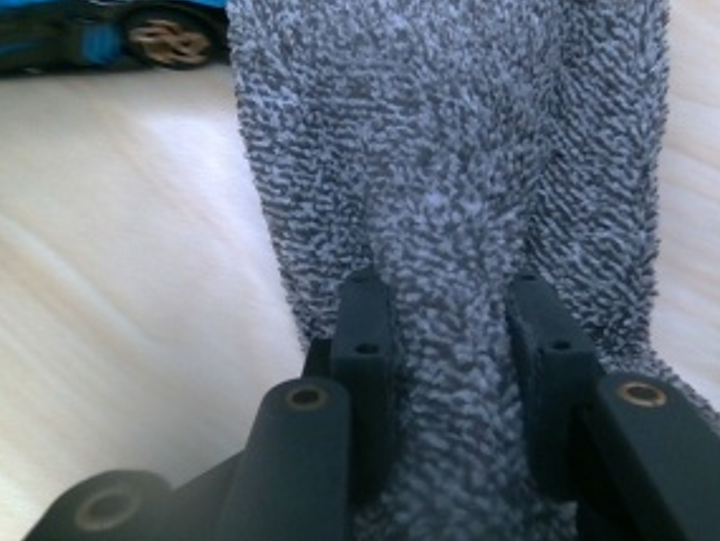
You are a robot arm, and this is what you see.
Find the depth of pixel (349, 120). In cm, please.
9.6
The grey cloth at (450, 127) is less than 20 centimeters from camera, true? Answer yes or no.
Yes
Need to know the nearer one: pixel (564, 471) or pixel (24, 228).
pixel (564, 471)
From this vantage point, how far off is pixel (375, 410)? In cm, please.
7.3
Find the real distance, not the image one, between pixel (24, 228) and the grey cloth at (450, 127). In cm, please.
11.0
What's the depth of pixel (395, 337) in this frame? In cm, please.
8.5
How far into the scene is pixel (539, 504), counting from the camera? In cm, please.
7.5
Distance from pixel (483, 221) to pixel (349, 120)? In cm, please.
2.9
